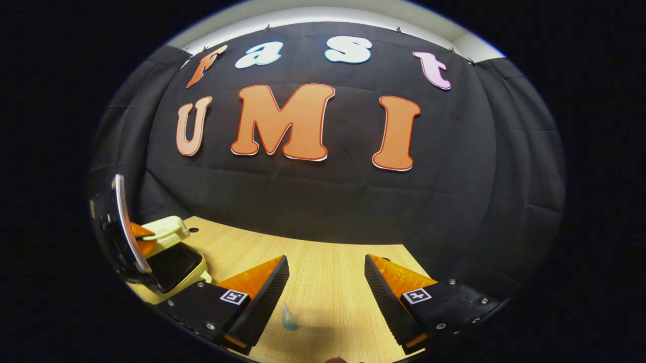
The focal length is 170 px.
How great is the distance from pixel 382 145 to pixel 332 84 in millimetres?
299

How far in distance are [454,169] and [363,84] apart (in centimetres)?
52.6

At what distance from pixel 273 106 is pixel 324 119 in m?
0.19

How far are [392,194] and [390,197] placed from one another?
1.3cm

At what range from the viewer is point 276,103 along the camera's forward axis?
47.6cm

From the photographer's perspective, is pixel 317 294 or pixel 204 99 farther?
pixel 204 99

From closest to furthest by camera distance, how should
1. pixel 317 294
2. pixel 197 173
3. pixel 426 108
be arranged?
pixel 317 294 → pixel 426 108 → pixel 197 173

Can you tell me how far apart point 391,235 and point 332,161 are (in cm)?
42.8

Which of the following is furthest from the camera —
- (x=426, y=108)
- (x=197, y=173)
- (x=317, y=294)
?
(x=197, y=173)

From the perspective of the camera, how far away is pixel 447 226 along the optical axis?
58.3 centimetres

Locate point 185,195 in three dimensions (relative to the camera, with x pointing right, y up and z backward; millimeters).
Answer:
(-709, -56, -597)

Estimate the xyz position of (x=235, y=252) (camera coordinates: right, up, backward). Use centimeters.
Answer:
(-32.3, -27.4, -47.7)

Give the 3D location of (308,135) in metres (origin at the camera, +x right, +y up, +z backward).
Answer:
(-0.054, 0.185, -0.502)

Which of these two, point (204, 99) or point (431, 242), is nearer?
point (204, 99)

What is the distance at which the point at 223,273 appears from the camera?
35.2 cm

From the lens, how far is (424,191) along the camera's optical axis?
1.809 feet

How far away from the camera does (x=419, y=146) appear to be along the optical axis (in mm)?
507

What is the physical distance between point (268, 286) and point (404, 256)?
63.3cm

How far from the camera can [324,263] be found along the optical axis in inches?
19.76

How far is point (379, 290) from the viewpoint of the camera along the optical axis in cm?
9.2

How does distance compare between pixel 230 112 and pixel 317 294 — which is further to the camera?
pixel 230 112

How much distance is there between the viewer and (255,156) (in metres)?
0.53

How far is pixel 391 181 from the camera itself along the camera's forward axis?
21.48 inches
